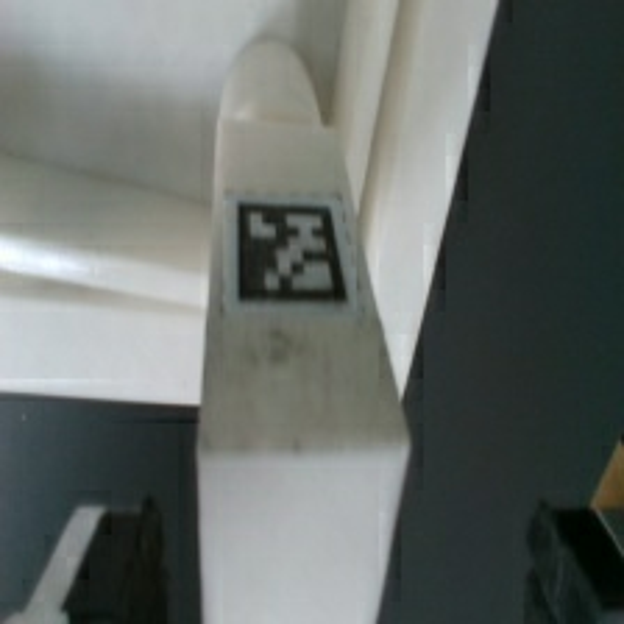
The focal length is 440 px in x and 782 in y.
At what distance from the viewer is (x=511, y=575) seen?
0.259 metres

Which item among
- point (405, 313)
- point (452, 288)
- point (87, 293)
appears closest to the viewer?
point (87, 293)

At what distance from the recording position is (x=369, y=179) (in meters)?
0.133

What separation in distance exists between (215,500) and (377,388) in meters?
0.026

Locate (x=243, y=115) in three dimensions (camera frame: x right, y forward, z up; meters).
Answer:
(-0.019, 0.113, 0.028)

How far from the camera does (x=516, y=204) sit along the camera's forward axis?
0.175 meters

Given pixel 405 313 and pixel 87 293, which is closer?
pixel 87 293

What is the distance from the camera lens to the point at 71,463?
0.597 ft

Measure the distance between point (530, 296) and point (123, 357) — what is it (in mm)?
162

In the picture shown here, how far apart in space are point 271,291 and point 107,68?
3.56 inches

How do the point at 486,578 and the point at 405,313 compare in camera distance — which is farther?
the point at 486,578

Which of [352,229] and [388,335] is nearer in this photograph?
[352,229]

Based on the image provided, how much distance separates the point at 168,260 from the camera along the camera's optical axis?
127 mm

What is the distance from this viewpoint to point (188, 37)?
136 millimetres

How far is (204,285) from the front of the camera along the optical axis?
13.0 cm

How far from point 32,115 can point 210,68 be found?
0.182 ft

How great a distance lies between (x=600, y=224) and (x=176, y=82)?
16.9 centimetres

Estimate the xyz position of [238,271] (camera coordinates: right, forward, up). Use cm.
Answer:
(-1.4, 7.8, 0.4)

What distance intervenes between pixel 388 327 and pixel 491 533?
134 mm

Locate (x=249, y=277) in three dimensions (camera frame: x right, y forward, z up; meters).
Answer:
(-0.012, 0.078, 0.003)

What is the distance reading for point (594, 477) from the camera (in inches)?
9.46

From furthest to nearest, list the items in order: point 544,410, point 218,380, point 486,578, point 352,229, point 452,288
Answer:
1. point 486,578
2. point 544,410
3. point 452,288
4. point 352,229
5. point 218,380

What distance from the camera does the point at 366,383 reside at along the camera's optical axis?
6.9cm
